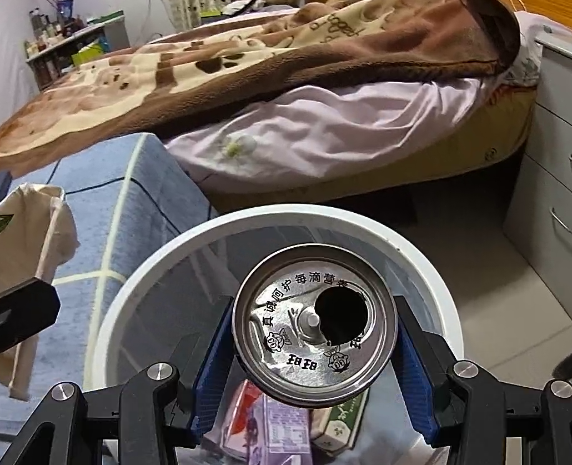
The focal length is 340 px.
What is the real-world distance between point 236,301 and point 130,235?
0.854 ft

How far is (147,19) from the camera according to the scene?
212.4 centimetres

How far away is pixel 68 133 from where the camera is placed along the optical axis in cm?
69.3

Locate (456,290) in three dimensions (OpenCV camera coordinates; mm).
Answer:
(405, 142, 740)

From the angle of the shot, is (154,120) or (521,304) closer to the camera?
(154,120)

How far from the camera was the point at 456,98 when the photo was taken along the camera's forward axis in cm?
55.3

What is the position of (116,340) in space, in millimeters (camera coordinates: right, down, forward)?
(-119, 76, 210)

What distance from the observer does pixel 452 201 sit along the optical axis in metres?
0.949

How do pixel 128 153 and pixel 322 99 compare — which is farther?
pixel 322 99

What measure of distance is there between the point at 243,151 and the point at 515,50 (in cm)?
58.2

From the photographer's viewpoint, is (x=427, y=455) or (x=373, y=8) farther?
(x=373, y=8)

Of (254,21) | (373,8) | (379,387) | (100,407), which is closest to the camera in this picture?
(100,407)

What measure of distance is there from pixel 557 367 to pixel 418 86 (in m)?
0.647

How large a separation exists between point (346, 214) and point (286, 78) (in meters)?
0.421

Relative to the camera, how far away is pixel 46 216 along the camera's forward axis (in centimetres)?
11.9

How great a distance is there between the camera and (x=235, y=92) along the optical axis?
567mm

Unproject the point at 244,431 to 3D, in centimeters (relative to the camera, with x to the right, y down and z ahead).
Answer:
(-3.6, 16.6, 24.9)

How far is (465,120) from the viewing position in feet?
1.878

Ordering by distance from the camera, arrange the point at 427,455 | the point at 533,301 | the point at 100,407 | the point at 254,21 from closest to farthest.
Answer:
the point at 100,407 < the point at 427,455 < the point at 533,301 < the point at 254,21

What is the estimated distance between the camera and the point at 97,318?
228mm

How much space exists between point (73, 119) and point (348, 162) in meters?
0.740

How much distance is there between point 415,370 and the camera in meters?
0.080

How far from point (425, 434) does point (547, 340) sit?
786 millimetres
